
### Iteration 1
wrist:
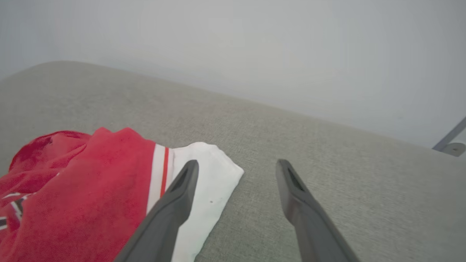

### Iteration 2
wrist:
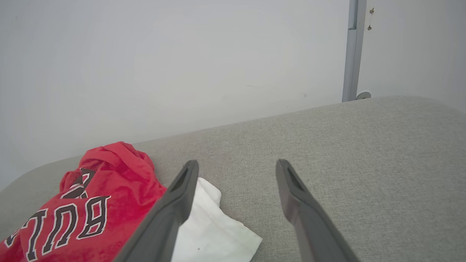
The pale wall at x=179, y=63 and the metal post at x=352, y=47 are 48.2 cm apart.
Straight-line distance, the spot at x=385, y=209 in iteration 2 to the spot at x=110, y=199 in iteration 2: 32.1 cm.
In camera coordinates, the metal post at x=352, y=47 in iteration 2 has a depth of 53.4 cm.
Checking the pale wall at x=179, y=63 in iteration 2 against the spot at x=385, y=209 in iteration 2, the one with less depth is the spot at x=385, y=209 in iteration 2.
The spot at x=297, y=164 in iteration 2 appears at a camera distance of 27.6 cm.
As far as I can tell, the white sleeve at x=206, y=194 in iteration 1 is 19.5 cm from the camera.
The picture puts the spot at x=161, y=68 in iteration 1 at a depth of 52.7 cm.
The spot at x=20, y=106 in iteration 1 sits 35.4 cm from the camera.
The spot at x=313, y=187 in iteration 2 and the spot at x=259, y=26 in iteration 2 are 38.9 cm apart.
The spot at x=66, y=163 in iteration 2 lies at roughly 48.3 cm from the camera.
